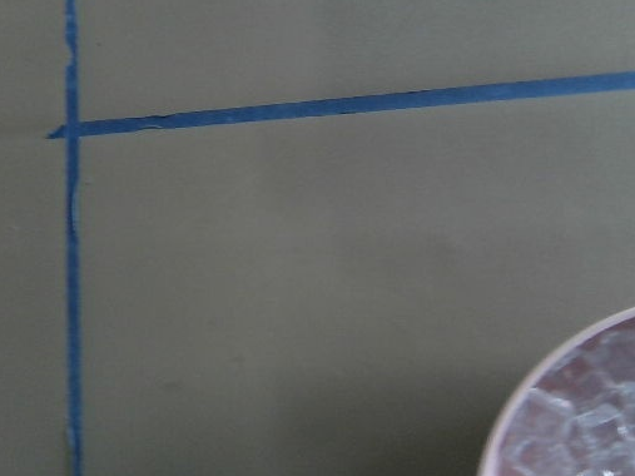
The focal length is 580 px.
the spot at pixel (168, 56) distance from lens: 15.1 inches
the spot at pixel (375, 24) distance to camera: 14.0 inches
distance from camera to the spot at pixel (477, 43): 13.5 inches
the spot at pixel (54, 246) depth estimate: 15.6 inches
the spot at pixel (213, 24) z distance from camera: 14.9 inches
